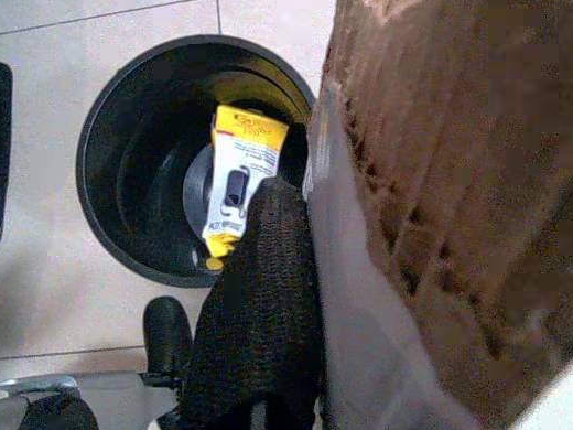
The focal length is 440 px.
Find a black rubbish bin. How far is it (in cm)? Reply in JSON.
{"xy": [146, 137], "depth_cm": 51.0}
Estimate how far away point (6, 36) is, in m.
0.721
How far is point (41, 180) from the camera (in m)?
0.669
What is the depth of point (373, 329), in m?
0.060
